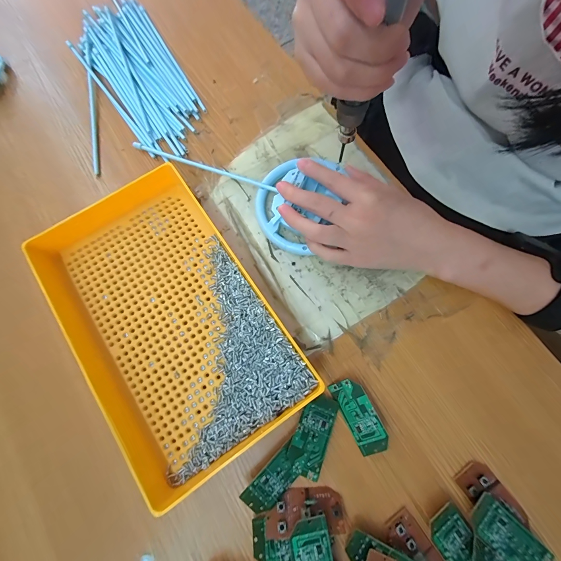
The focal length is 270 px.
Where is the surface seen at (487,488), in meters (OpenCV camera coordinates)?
(0.164, 0.164, 0.213)

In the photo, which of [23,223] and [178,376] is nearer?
[178,376]

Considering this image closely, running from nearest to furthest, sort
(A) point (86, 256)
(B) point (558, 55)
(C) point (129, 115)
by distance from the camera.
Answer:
(B) point (558, 55)
(A) point (86, 256)
(C) point (129, 115)

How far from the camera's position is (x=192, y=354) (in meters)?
0.235

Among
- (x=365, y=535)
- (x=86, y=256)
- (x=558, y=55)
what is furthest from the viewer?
(x=86, y=256)

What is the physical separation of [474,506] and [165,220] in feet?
1.175

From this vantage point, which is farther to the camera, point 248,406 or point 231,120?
point 231,120

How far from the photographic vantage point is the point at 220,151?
301mm

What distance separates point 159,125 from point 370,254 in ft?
0.889

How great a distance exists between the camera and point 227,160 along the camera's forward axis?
29.7 cm

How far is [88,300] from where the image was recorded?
0.248 meters

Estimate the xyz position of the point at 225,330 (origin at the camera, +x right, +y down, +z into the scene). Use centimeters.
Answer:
(-4.9, 4.4, 23.8)

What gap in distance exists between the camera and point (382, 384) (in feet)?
0.792

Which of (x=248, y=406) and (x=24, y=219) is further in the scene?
(x=24, y=219)

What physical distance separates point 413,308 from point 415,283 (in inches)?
0.94

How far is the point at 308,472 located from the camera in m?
0.213

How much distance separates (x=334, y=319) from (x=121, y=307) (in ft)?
0.644

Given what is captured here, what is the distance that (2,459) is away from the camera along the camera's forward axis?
23.1 cm

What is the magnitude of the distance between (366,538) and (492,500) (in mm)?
103

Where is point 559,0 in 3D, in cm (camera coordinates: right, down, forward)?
(15.5, -15.5, 14.9)

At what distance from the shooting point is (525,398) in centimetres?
25.2

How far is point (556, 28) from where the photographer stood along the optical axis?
157 millimetres

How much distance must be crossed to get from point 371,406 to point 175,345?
175mm
